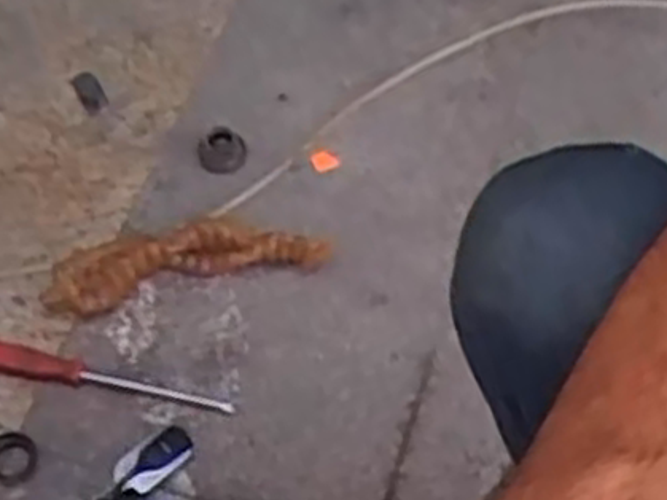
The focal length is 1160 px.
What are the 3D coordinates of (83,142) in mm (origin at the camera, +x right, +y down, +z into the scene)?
(-228, -98, 1072)

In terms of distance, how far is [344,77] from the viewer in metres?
1.172

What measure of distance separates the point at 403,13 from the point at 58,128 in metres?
0.363

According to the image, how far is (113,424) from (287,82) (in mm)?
389

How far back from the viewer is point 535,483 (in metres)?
0.373

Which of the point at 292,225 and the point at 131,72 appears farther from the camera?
the point at 131,72

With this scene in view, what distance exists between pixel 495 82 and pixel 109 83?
0.373 metres

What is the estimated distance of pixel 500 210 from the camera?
0.509 m

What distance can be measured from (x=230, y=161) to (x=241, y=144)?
0.79 inches

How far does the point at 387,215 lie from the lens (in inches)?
40.37

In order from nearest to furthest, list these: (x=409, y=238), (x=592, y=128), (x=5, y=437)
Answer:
(x=5, y=437)
(x=409, y=238)
(x=592, y=128)

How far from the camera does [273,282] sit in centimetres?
100.6

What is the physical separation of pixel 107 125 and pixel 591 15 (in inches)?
20.12

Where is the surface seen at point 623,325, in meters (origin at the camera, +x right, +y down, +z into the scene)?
(0.105, 0.028, 0.415)

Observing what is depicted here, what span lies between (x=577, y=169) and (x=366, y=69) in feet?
2.253

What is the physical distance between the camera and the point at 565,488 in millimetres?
366

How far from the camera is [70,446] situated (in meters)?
0.933

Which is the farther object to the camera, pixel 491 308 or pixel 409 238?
pixel 409 238

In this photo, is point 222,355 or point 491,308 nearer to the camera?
point 491,308

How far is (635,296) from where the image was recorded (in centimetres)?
42.2

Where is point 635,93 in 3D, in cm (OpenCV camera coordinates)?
(30.4, -15.8, 114.4)

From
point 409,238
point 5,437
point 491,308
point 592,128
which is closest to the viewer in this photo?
point 491,308

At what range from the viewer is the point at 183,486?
0.909 metres
